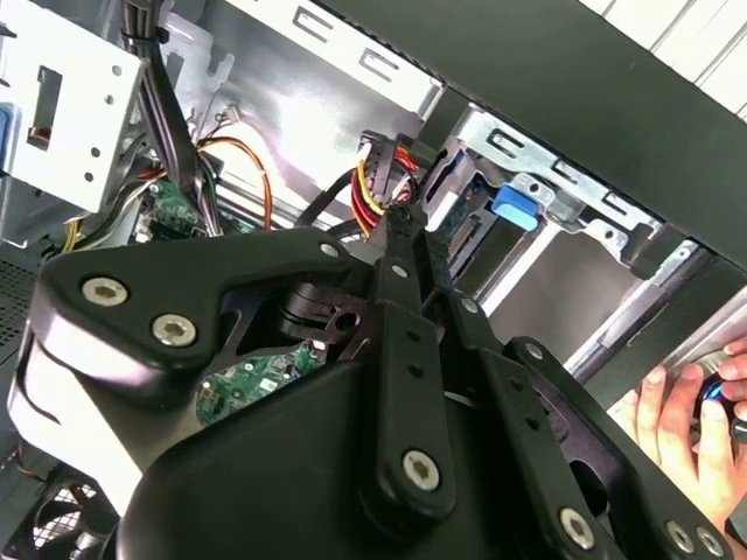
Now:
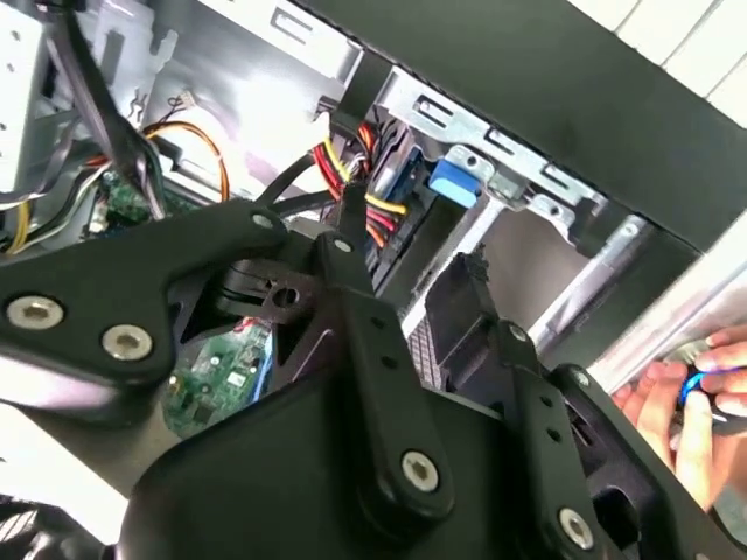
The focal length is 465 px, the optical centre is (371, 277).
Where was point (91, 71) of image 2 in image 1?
[170, 99]
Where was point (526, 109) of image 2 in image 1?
[594, 142]
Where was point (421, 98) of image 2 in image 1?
[495, 131]
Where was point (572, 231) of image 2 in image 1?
[624, 253]
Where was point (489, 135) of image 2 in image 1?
[556, 166]
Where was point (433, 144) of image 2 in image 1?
[498, 171]
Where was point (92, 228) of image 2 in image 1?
[139, 238]
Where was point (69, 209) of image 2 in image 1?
[114, 220]
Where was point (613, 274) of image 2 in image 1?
[664, 294]
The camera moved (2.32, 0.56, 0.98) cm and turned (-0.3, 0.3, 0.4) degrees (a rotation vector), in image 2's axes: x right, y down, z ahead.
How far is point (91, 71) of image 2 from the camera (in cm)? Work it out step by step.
In image 1: (170, 99)
Lens distortion: small
Without the rotation = (170, 99) rotated by (0.3, -0.3, -0.4) degrees = (165, 97)
Disparity in x = 165 − 91 = 74 px
Pixels from centre = 165 − 371 = -206 px
Depth = (focal length × move right − pixels from centre × move ahead) / disparity = (465 × 2.32 − (-206) × 0.98) / 74 = (1078.8 − (-201.88)) / 74 = 1280.68 / 74 = 17.3 cm
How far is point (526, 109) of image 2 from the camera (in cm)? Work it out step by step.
In image 1: (594, 142)
Lens distortion: small
Without the rotation = (594, 142) rotated by (0.3, -0.3, -0.4) degrees = (590, 138)
Disparity in x = 590 − 526 = 64 px
Pixels from centre = 590 − 371 = 219 px
Depth = (focal length × move right − pixels from centre × move ahead) / disparity = (465 × 2.32 − 219 × 0.98) / 64 = (1078.8 − 214.62) / 64 = 864.18 / 64 = 13.5 cm
